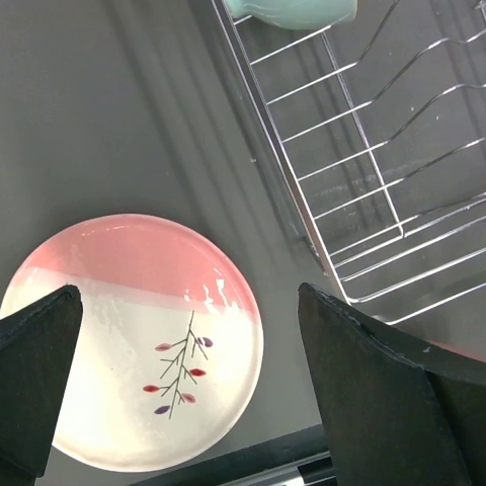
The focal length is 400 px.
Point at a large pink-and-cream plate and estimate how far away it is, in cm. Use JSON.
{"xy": [167, 359], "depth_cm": 31.7}
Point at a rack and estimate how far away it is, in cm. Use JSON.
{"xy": [386, 131], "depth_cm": 30.4}
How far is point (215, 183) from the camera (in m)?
0.31
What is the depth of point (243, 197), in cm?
31.0
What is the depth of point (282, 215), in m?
0.31
